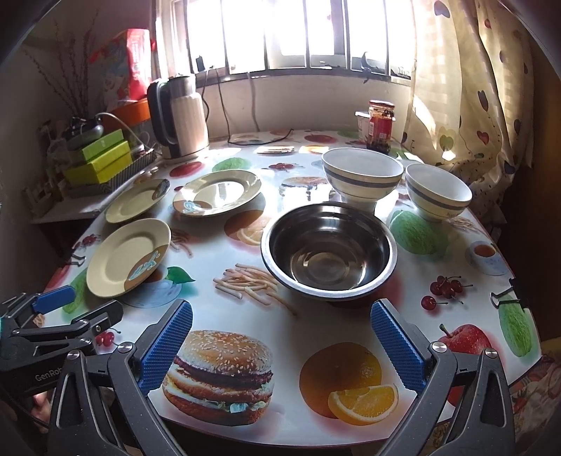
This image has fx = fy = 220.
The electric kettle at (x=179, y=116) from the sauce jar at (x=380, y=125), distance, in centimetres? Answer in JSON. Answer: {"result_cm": 49.2}
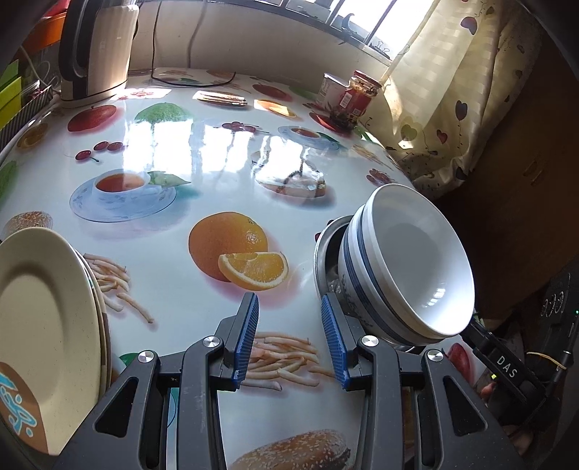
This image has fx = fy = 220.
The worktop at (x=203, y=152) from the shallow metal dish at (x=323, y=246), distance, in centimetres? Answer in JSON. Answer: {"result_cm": 17.0}
